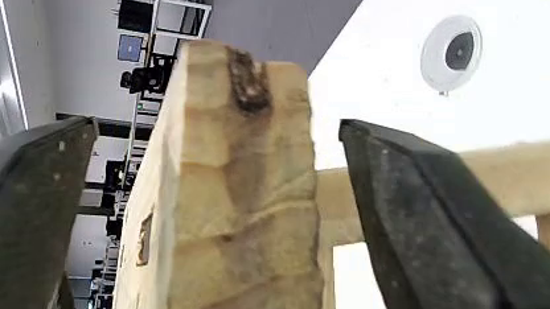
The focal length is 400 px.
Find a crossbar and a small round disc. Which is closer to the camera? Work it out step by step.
Crossbar: at (540, 167), depth: about 11.2 cm
Small round disc: at (451, 52), depth: about 30.0 cm
Depths: 11.2 < 30.0
Closer: crossbar
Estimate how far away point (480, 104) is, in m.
0.27
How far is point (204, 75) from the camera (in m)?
0.07
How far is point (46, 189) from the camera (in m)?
0.07
